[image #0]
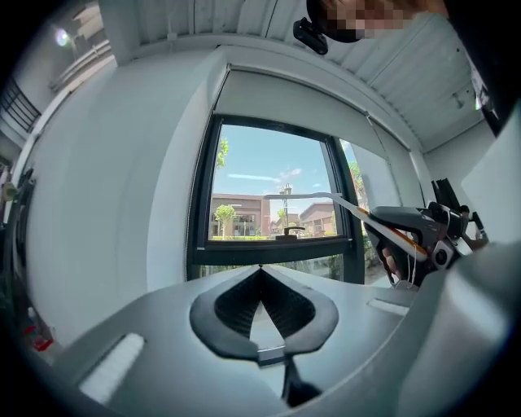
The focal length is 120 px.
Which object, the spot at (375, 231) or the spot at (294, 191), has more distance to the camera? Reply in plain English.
As for the spot at (375, 231) and the spot at (294, 191), the farther away is the spot at (294, 191).
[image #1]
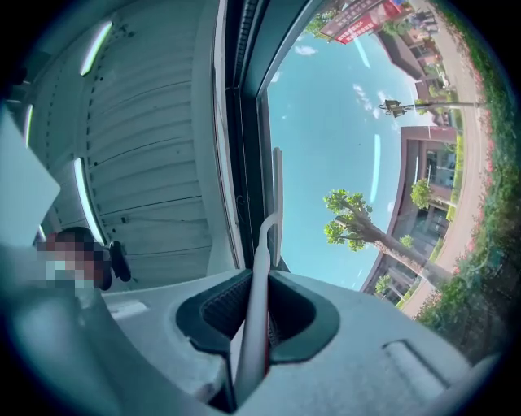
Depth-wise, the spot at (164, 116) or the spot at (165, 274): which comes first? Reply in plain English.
Looking at the spot at (164, 116) and the spot at (165, 274), the camera sits closer to the spot at (164, 116).
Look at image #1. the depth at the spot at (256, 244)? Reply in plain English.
Relative to the camera, the spot at (256, 244) sits at a depth of 47.6 cm.
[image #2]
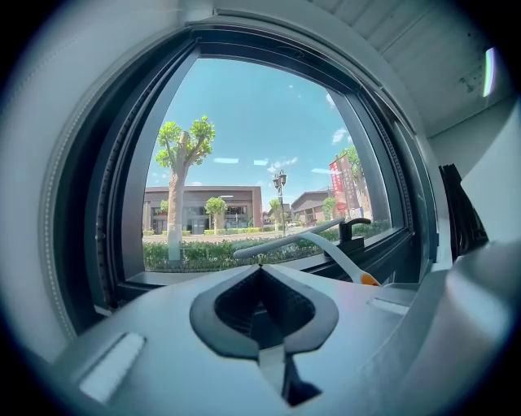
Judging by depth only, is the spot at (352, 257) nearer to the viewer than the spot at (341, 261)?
no
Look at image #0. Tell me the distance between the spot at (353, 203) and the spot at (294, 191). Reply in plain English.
The estimated distance from the spot at (294, 191) to the spot at (353, 203) is 38.3 cm.
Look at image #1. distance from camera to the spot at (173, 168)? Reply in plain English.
Relative to the camera, the spot at (173, 168) sits at a depth of 117.3 cm.
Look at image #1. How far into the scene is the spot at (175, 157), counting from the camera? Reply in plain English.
Along the camera's viewing axis, the spot at (175, 157) is 114.9 cm out.
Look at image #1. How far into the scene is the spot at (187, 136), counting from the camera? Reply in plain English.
The distance from the camera to the spot at (187, 136) is 111.1 cm.
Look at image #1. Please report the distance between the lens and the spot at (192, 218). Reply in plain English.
The spot at (192, 218) lies at roughly 140.0 cm from the camera.
